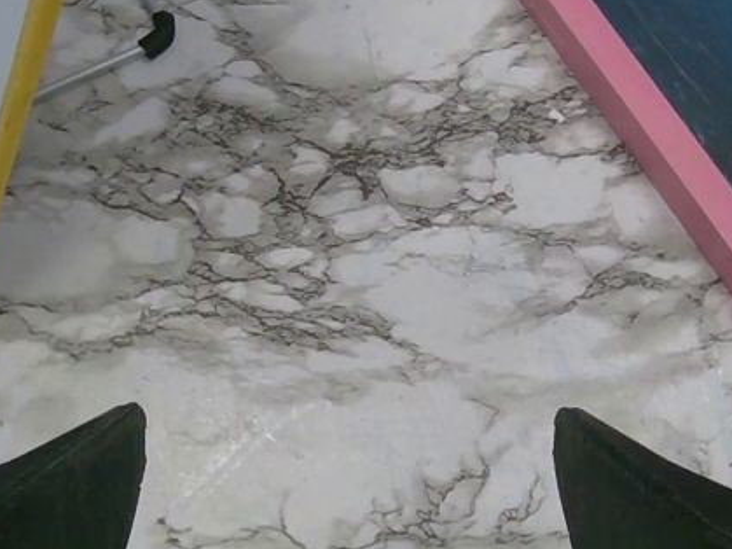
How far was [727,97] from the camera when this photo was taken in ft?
1.17

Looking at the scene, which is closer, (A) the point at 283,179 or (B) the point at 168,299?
(B) the point at 168,299

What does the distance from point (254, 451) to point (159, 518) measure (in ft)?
0.16

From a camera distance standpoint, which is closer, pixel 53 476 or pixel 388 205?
pixel 53 476

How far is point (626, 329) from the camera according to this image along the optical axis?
329 millimetres

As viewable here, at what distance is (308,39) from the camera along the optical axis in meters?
0.37

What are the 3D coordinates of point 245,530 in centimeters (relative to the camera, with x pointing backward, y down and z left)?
(-29.3, 11.3, 5.3)

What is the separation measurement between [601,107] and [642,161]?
3.6cm

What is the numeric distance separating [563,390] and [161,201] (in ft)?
0.70

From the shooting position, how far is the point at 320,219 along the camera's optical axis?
340mm

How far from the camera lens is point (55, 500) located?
0.10m

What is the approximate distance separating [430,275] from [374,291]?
2.8 cm

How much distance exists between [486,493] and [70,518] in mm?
226

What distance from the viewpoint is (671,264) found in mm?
340

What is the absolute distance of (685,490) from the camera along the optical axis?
0.09m

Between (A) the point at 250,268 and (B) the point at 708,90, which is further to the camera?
(B) the point at 708,90

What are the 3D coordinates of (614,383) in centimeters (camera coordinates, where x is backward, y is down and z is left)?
(-32.0, 5.2, -11.8)

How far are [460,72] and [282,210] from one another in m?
0.12

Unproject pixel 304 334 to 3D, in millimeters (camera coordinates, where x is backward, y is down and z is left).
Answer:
(-322, 29, 29)

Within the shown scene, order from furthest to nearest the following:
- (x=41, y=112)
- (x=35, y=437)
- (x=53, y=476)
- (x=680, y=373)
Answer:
(x=41, y=112) > (x=680, y=373) > (x=35, y=437) > (x=53, y=476)

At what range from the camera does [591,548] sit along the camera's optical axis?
0.391ft

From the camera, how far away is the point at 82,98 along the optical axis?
0.35 metres

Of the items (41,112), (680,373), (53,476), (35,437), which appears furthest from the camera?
(41,112)
